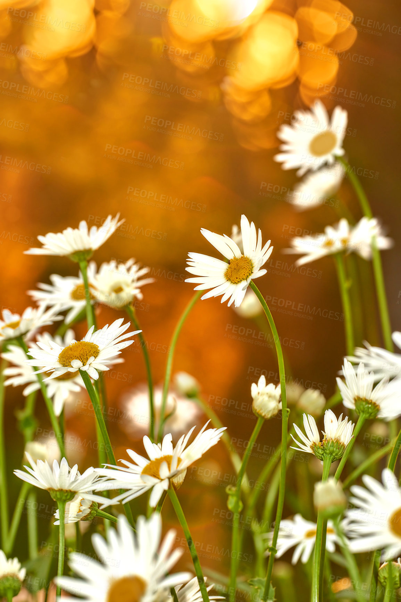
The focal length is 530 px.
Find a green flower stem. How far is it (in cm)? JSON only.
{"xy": [375, 258], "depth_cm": 35.6}
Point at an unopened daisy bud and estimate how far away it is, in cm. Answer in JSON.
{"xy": [266, 398], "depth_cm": 25.2}
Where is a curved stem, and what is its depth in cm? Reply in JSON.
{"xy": [170, 360], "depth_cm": 29.7}
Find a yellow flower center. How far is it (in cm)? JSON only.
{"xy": [78, 353], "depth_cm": 22.2}
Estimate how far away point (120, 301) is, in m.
0.29
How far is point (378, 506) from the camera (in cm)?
16.6
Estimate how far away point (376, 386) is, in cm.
22.6
